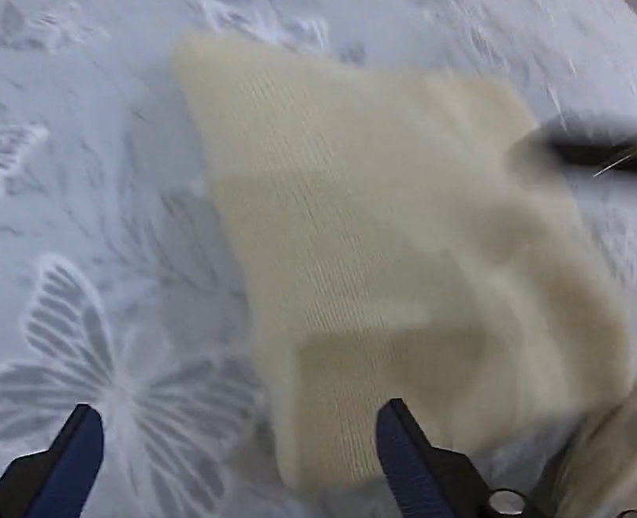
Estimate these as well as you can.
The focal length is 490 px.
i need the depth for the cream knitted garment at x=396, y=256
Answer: About 9.3 in
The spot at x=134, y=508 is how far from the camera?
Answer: About 8.1 in
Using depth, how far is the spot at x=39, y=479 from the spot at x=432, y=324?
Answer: About 7.3 in
